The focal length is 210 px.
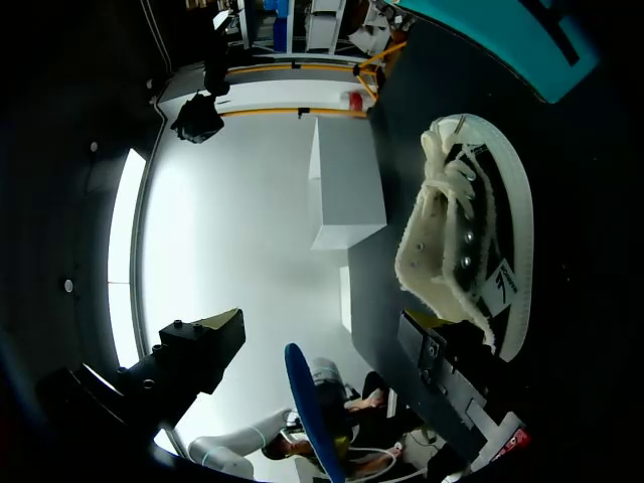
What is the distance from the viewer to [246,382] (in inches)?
55.19

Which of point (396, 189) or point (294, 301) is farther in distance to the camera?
point (294, 301)

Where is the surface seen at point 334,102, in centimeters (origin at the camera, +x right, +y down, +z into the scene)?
(12.5, -153.8, 203.2)

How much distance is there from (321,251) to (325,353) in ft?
2.76

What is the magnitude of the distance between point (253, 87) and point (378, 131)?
6.554 feet

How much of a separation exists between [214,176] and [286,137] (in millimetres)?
755

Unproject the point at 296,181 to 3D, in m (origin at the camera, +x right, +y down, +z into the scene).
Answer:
(-0.230, -0.488, 1.751)

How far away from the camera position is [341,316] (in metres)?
1.60

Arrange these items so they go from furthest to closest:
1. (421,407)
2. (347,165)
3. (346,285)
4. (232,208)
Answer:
(232,208)
(346,285)
(347,165)
(421,407)

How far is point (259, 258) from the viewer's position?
161.2 centimetres

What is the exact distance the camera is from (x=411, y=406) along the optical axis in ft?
0.95

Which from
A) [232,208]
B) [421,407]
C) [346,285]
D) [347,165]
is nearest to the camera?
[421,407]

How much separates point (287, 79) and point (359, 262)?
6.539 feet

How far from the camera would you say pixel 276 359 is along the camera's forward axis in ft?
4.86

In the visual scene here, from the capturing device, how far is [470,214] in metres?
0.13

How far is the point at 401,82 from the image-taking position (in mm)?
302

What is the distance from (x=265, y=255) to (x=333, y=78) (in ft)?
6.05

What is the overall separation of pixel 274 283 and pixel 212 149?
1404 mm

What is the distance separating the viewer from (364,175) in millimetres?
460

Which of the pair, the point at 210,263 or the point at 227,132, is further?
the point at 227,132

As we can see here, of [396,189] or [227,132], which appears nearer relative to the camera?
[396,189]

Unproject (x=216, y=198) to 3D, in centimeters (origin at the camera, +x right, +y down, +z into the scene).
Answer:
(-92.0, -35.0, 165.5)

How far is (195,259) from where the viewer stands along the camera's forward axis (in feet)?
5.09
